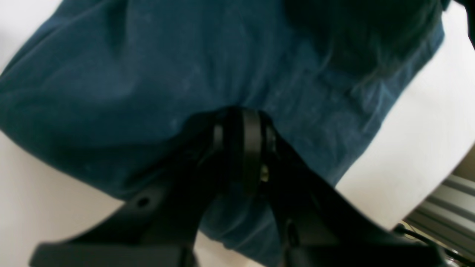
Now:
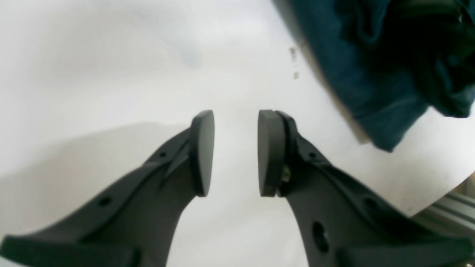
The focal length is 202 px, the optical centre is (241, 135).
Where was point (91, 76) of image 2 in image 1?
out of view
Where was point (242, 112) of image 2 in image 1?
hidden
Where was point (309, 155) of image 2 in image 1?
on the gripper
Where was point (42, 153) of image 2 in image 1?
out of view
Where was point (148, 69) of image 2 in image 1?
out of view
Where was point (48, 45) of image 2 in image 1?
out of view
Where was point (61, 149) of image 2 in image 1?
out of view
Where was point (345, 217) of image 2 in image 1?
on the gripper
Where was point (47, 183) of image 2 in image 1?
out of view
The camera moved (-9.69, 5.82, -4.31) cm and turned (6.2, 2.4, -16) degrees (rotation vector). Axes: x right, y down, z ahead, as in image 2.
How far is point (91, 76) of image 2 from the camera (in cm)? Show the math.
Match in image 1: out of view, so can't triangulate
Depth by eye ≈ 12.3 cm
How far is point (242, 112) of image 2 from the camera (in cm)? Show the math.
Match in image 1: hidden, so can't triangulate
Depth by eye ≈ 15.0 cm
